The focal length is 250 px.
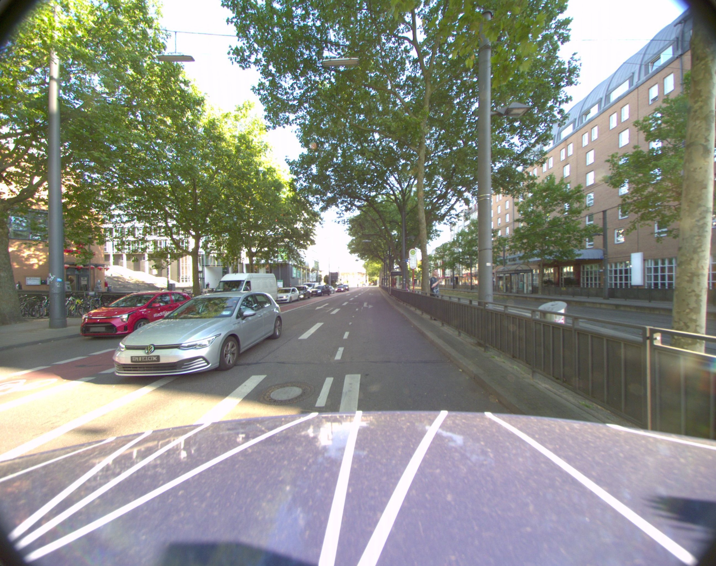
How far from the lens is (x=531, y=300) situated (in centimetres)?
2112

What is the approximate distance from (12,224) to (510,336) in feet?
58.9

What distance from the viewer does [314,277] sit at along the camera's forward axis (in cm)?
5562

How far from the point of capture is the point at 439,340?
6.54 metres

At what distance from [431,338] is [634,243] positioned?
3574cm

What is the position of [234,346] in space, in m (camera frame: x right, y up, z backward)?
(-2.49, -1.20, -4.99)

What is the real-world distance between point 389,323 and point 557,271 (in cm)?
4136

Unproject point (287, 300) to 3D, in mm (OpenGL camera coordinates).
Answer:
(-6635, -1374, -23256)

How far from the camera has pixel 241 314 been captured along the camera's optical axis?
599 cm

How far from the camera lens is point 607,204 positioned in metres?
30.8

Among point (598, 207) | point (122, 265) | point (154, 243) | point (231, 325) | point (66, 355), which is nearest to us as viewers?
point (231, 325)

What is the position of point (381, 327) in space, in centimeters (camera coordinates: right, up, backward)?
(84, -156, -941)

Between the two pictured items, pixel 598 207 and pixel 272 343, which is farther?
pixel 598 207

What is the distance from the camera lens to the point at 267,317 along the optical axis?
6.77 metres

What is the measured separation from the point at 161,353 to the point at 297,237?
28645 millimetres

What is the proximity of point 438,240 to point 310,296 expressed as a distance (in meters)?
24.7

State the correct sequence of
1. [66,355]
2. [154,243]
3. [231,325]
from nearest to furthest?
[231,325]
[66,355]
[154,243]

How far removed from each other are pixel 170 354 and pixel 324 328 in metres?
5.81

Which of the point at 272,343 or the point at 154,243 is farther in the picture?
the point at 154,243

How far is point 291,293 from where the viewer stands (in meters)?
24.1

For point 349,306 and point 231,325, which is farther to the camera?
point 349,306

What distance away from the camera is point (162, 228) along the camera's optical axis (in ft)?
71.1

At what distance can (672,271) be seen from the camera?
24.4 m
